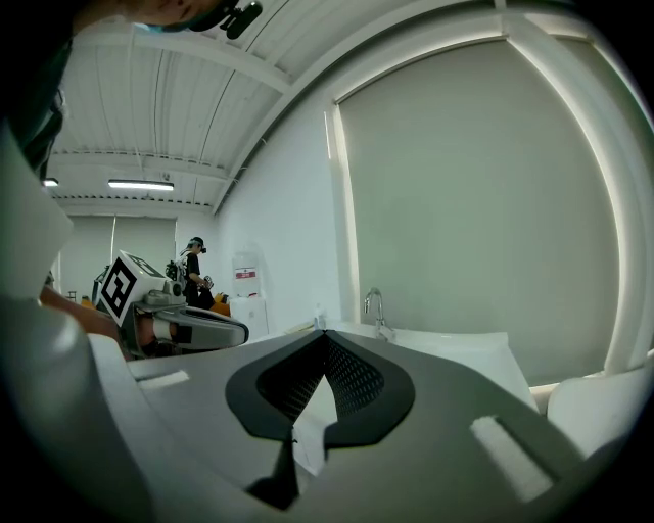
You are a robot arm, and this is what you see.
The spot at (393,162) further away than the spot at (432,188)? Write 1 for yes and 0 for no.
1

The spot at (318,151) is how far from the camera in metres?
Roughly 0.92 metres

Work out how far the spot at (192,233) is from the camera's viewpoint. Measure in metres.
Roughly 3.21 metres

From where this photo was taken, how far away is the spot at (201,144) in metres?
Roughly 1.47 metres

